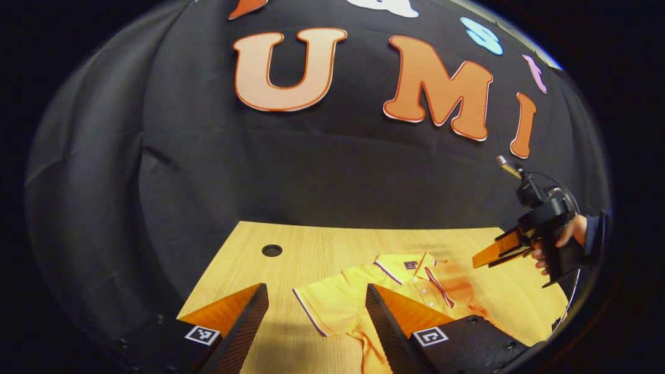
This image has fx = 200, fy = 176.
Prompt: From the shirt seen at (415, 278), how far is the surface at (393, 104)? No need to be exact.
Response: 52 cm

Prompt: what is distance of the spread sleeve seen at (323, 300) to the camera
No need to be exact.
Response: 34 cm

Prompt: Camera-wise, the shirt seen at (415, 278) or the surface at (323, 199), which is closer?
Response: the shirt seen at (415, 278)

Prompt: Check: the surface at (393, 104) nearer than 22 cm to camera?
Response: no

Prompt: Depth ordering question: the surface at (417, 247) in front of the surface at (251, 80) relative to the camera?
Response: no

